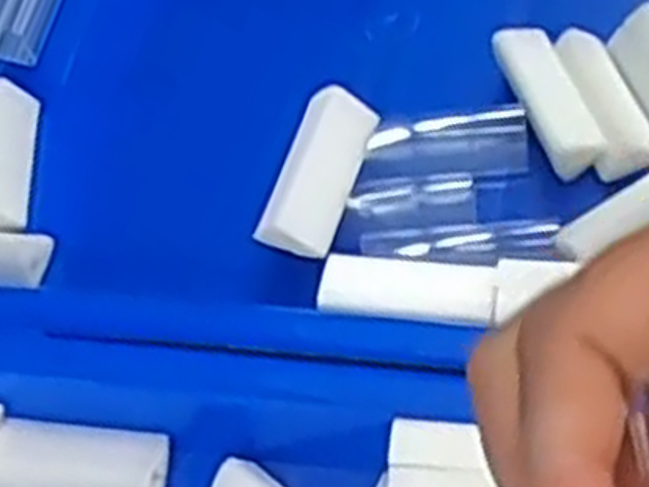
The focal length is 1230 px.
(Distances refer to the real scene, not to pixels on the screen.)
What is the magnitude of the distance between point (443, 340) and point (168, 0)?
0.591 feet

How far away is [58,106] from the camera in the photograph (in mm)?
397

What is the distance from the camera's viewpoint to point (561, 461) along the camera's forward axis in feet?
0.581

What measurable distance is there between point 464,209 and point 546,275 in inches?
1.29

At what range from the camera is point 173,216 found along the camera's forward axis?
0.383 metres

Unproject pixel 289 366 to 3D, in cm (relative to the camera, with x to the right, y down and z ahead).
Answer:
(-0.8, 3.0, 31.1)

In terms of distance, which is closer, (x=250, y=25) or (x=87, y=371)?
(x=87, y=371)

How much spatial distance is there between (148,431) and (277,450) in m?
0.034

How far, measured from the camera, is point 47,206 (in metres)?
0.376

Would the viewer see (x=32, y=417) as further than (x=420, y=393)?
Yes

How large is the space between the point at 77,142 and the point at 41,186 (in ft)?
0.068

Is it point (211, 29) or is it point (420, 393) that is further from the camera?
point (211, 29)

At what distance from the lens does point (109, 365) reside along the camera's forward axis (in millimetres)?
323

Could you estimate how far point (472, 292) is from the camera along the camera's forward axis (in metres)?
0.319

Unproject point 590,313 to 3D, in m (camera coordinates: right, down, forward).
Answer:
(0.040, 0.010, 0.182)

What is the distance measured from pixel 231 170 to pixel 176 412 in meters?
0.101

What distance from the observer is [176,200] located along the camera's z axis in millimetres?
387

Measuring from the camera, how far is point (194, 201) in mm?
388

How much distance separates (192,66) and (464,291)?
146mm

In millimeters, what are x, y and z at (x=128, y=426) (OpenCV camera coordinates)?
(-50, 47, 327)

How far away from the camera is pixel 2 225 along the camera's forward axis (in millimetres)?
369

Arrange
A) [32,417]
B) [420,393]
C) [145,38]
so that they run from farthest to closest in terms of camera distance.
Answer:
[145,38] > [32,417] > [420,393]

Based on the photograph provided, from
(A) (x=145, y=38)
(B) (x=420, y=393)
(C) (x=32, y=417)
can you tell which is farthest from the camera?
(A) (x=145, y=38)
